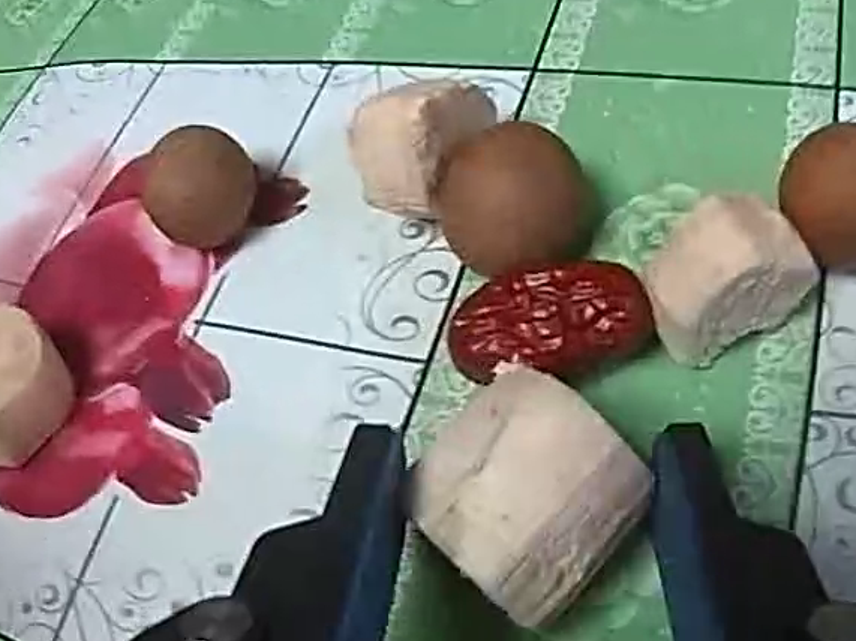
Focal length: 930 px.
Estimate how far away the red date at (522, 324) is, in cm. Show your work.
Actual span ~ 3.0 cm
Edges: (449, 333), (650, 311)
Apparent span = sqrt((650 - 449)**2 + (333 - 311)**2) = 202 px
Distance from the camera = focal length * actual span / apparent span = 930 * 3.0 / 202 = 13.8 cm
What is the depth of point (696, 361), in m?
0.134
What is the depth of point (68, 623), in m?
0.127
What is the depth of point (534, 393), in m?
0.113
